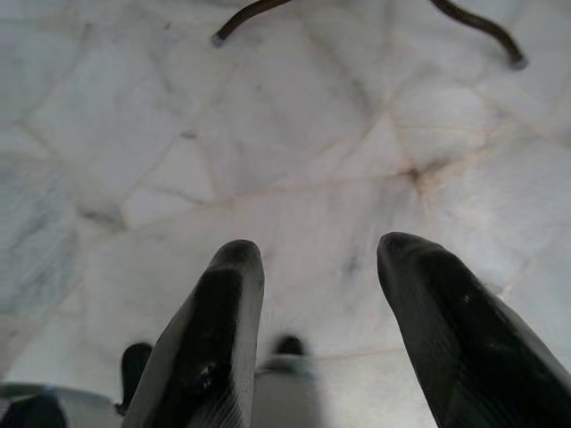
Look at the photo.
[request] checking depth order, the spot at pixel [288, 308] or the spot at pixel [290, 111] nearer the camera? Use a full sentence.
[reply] Between the spot at pixel [288, 308] and the spot at pixel [290, 111], the one that comes first in depth is the spot at pixel [288, 308].
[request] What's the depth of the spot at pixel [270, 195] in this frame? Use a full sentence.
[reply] The estimated depth of the spot at pixel [270, 195] from the camera is 72.0 centimeters.
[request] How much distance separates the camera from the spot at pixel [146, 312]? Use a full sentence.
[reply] From the viewpoint of this photo, the spot at pixel [146, 312] is 69.2 centimeters away.
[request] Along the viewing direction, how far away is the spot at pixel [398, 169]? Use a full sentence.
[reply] The spot at pixel [398, 169] has a depth from the camera of 71.2 centimeters.
